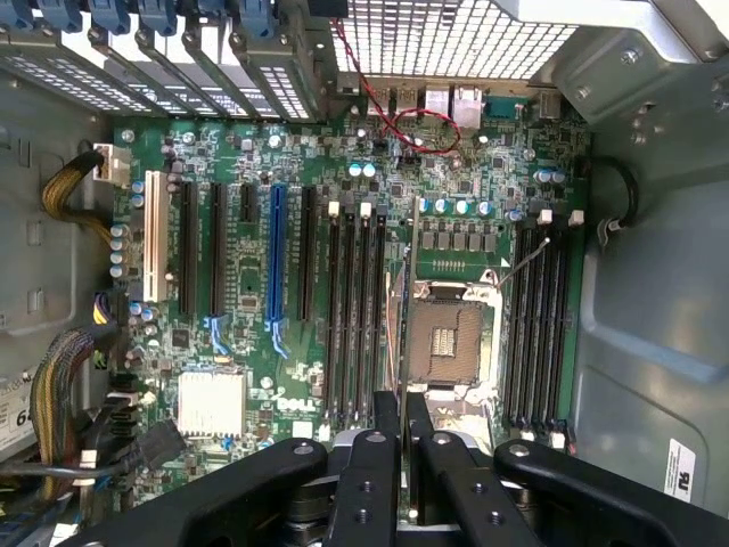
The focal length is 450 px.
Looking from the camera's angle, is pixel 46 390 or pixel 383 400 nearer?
pixel 383 400

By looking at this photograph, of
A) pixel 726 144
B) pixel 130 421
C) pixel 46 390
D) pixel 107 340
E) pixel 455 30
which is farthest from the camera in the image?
pixel 130 421

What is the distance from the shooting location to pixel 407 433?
131 millimetres

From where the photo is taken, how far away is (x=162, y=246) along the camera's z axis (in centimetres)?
29.9

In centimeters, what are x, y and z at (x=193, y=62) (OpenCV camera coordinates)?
(-8.0, -10.1, 20.8)

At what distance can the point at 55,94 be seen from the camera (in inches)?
10.11

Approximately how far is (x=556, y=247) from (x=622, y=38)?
0.15 m

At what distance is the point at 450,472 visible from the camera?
0.302ft

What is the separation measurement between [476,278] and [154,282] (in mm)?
215

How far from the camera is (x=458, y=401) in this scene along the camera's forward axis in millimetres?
305

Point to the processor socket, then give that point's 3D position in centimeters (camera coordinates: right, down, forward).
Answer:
(453, 331), at (6.2, 3.6, 30.7)

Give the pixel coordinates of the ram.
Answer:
[401,326]

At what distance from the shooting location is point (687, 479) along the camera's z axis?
7.69 inches

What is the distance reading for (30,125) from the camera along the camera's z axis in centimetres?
24.0

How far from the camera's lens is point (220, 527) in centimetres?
8.3

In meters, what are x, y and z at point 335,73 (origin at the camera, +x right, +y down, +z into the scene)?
(-0.017, -0.121, 0.264)

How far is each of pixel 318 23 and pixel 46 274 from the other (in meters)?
0.21

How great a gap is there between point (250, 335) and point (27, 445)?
139mm

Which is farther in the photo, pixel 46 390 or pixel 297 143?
pixel 297 143
